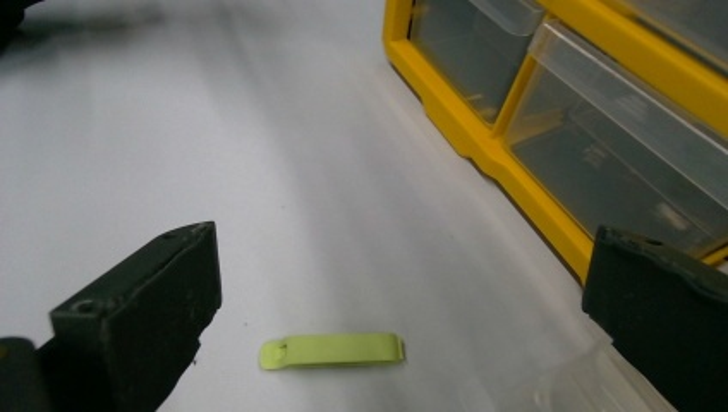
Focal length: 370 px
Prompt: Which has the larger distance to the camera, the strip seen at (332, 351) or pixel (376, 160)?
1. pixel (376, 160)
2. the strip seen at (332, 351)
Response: 1

